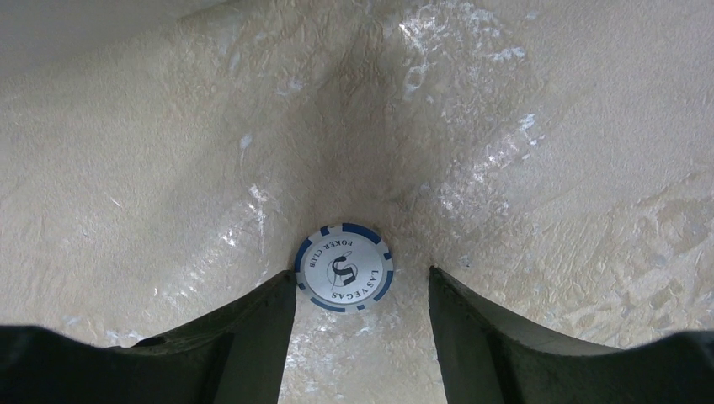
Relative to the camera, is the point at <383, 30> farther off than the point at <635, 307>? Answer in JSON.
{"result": false}
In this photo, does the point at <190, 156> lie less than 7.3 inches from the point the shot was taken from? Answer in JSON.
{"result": true}
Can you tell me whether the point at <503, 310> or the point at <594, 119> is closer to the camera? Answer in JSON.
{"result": "point at <503, 310>"}
